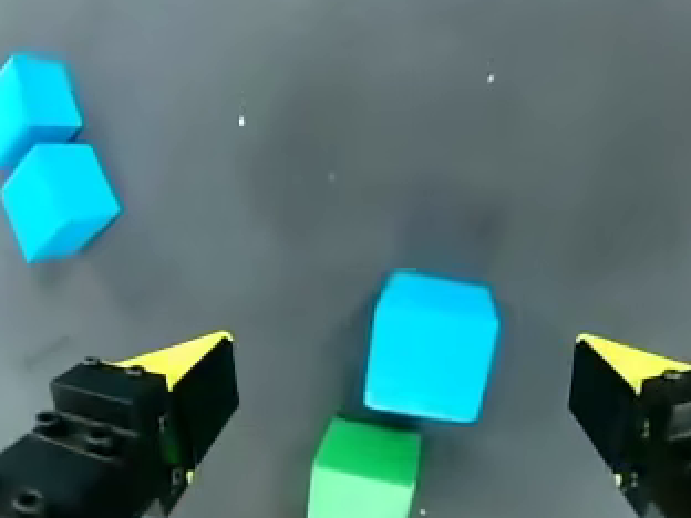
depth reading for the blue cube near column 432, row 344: 4.3 inches
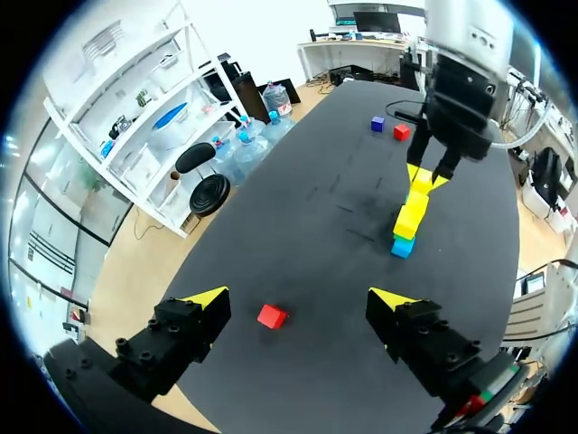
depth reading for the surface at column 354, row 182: 14.7 inches
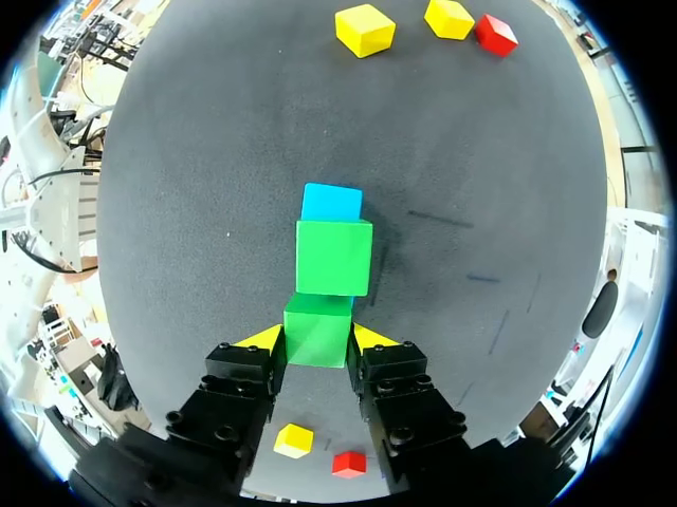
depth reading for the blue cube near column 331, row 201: 4.4 inches
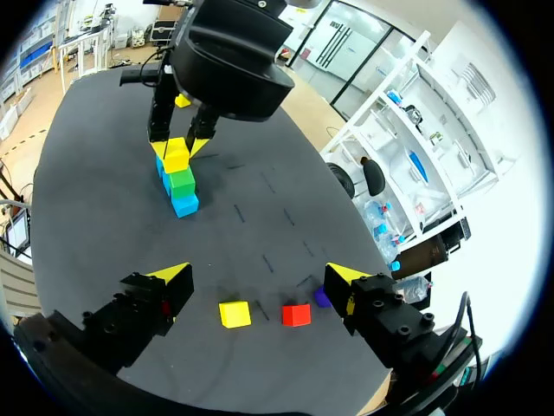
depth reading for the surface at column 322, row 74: 103.9 inches
